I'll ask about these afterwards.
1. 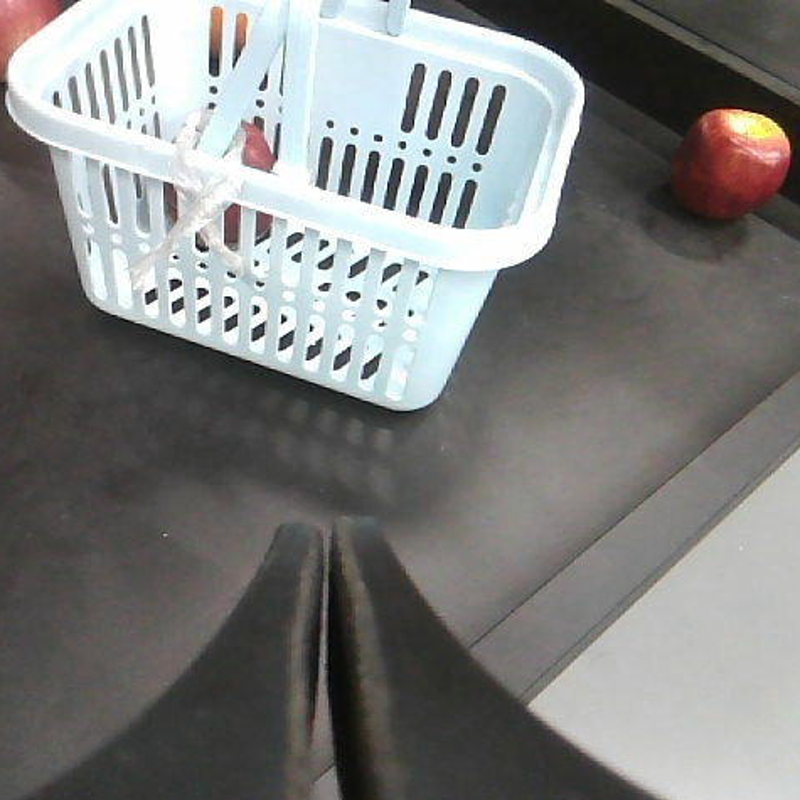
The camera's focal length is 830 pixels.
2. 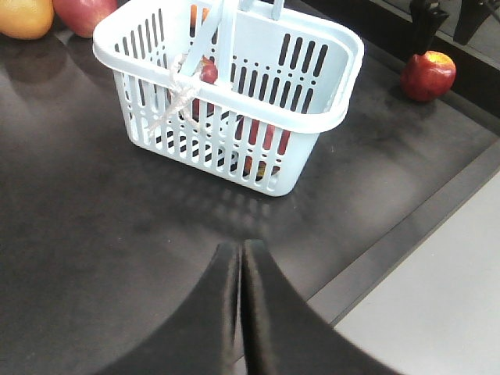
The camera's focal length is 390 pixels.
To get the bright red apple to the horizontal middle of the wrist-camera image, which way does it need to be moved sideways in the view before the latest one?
left

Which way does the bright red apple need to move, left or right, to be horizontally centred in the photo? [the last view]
left

